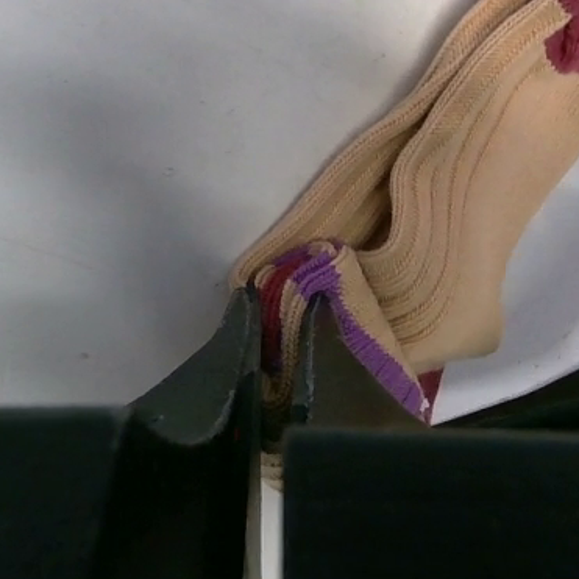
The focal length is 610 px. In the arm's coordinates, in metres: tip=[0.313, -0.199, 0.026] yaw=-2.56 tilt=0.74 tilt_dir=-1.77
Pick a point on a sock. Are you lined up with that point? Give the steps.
Sock: pixel (406, 255)
Where the gripper would land, going straight down: (264, 281)
Error right in the image: about 0.042 m
Error up in the image: about 0.001 m
Image right, in the arm's axes = (cos(yaw), sin(yaw)) = (cos(-2.56), sin(-2.56)) = (-0.836, -0.549)
Image up, in the arm's axes = (-sin(yaw), cos(yaw)) = (0.549, -0.836)
Move = error right * image right + error up * image up = 0.042 * (-0.836, -0.549) + 0.001 * (0.549, -0.836) = (-0.035, -0.024) m
Target = tip + move = (0.313, -0.199) + (-0.035, -0.024) = (0.278, -0.223) m
Distance to move = sqrt((-0.035)^2 + (-0.024)^2) = 0.042 m
Lined up (within 0.02 m)? 0.042 >= 0.02, so no
